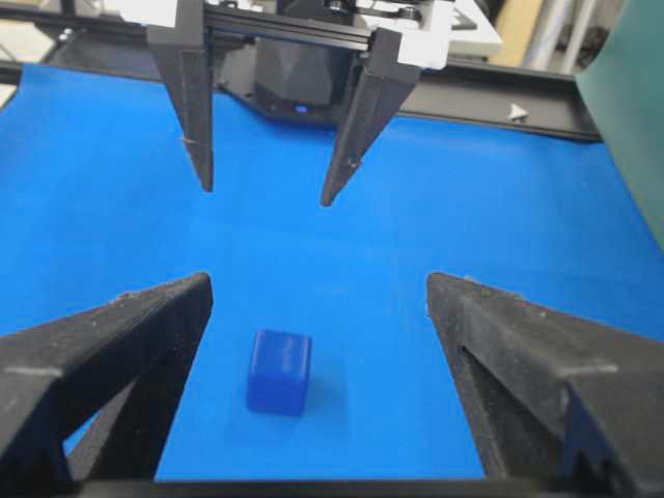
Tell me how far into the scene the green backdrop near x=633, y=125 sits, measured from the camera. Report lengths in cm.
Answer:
73.9 centimetres.
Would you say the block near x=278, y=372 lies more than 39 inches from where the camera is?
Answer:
no
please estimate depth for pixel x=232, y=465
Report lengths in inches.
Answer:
It's roughly 16.3 inches from the lens.
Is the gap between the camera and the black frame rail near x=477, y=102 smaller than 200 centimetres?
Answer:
yes
